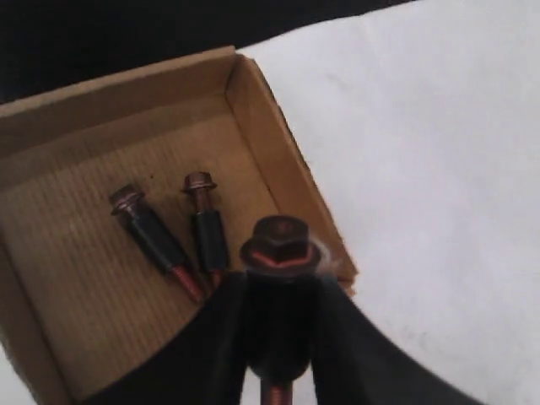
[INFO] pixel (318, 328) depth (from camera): 10 centimetres
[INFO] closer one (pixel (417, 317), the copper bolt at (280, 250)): The copper bolt at (280, 250)
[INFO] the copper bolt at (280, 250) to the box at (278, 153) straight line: 16 centimetres
